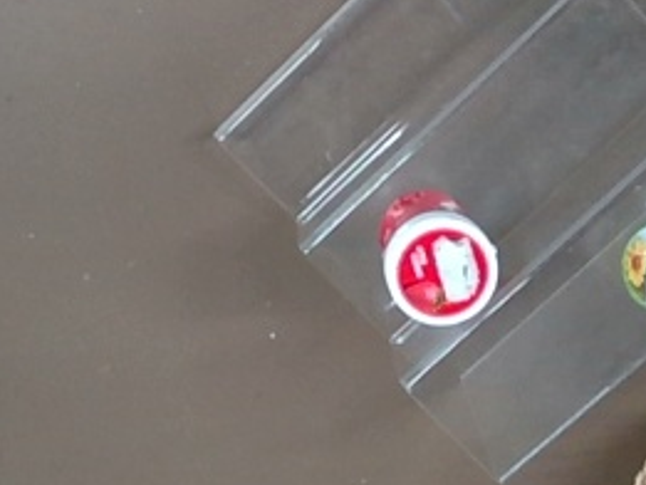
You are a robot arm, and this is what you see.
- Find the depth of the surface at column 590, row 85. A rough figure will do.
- 0.59 meters from the camera.
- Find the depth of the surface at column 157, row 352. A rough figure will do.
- 0.63 meters from the camera.
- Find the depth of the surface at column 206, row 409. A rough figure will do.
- 0.64 meters from the camera.
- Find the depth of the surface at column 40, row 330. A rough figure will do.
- 0.63 meters from the camera.
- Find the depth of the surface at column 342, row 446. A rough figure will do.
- 0.65 meters from the camera.
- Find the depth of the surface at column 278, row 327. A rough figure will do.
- 0.63 meters from the camera.
